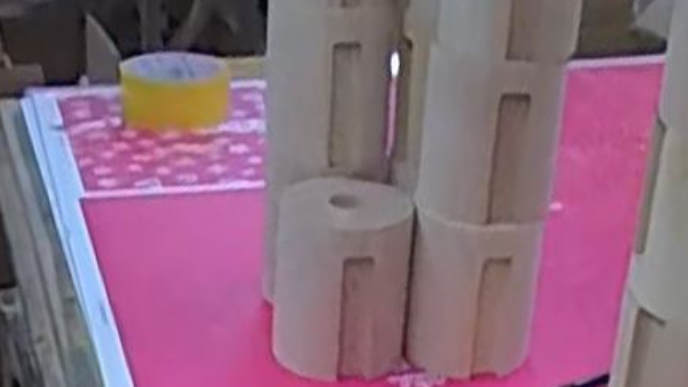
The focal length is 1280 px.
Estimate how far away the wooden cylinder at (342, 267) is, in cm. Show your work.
Opposite edges: (341, 177), (341, 379)
True size ≈ 12.3 cm
Size in pixels = 379 − 177 = 202 px
Depth = focal length × true size ÷ size in pixels = 1280 × 12.3 ÷ 202 = 77.9 cm
